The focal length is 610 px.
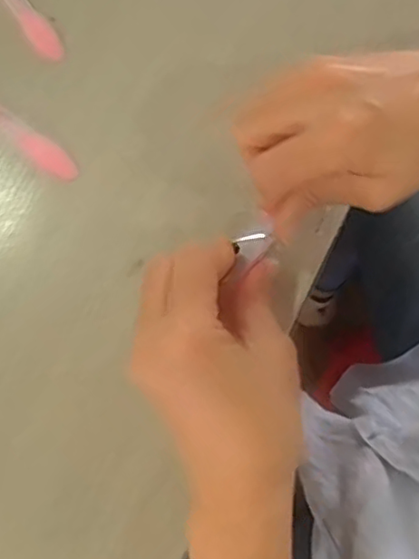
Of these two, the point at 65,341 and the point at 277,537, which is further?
the point at 65,341

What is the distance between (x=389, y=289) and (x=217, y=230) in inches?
11.18

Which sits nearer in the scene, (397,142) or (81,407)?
(397,142)

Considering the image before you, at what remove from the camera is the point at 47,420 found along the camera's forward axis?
320 millimetres

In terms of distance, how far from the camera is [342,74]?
0.800 ft

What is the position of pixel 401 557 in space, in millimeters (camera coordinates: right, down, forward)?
(78, 112, 252)

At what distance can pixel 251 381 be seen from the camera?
250 millimetres

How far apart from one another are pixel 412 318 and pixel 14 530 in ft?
1.15

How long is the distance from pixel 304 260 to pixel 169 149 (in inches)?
3.79

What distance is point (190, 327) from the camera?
0.786 feet

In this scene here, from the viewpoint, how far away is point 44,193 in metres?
0.34

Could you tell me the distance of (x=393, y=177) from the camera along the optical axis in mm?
256

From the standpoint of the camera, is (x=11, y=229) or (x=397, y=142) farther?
(x=11, y=229)

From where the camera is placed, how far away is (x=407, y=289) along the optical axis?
0.53m

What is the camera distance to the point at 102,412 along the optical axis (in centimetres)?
31.7

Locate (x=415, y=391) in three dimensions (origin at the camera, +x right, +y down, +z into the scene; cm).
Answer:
(13.7, 7.4, 40.7)

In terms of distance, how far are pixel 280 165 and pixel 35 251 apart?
14.7cm

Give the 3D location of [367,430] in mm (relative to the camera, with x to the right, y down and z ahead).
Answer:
(100, 95, 391)

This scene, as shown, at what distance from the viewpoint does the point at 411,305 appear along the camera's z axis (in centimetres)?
52.0

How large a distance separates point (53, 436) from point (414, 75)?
0.793ft

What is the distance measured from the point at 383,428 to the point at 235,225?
0.555ft
